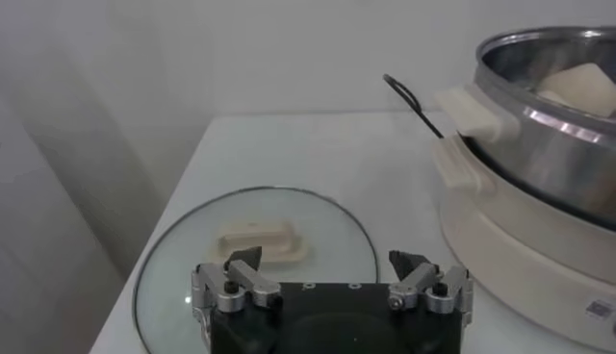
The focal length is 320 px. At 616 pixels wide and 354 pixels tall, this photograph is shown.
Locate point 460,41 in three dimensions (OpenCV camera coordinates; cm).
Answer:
(29.1, -26.3, 60.5)

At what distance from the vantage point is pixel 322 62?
2.049ft

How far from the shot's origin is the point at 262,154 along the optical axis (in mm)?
574

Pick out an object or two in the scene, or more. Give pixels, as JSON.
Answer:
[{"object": "glass lid", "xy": [318, 231]}]

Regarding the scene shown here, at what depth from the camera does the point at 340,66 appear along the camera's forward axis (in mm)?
631

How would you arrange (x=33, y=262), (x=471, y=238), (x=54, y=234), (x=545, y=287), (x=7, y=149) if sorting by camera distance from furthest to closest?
(x=54, y=234)
(x=33, y=262)
(x=7, y=149)
(x=471, y=238)
(x=545, y=287)

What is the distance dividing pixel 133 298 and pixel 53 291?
36.1cm

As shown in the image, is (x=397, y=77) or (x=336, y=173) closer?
(x=336, y=173)

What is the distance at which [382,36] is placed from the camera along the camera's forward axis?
596mm

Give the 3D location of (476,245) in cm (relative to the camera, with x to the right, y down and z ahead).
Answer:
(18.1, 7.3, 34.1)

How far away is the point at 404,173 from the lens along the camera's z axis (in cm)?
52.6

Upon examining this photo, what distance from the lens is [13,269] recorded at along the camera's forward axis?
0.495 metres

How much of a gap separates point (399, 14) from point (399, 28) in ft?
0.077

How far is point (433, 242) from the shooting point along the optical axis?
411 mm

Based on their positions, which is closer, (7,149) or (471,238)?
(471,238)

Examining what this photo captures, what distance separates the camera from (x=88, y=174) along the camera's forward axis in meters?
0.764

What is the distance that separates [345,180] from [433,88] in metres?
0.318

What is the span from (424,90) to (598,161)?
48.6 centimetres
